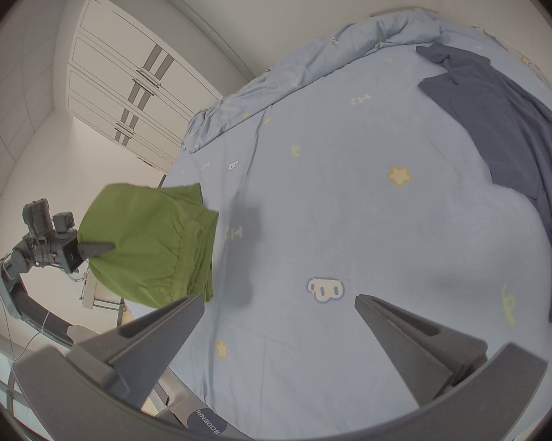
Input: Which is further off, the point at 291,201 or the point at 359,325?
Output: The point at 291,201, it's more distant.
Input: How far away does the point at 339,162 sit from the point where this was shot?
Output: Maybe 28.1 cm.
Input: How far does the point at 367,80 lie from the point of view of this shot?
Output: Maybe 32.3 cm.
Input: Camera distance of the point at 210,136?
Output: About 74.8 cm.
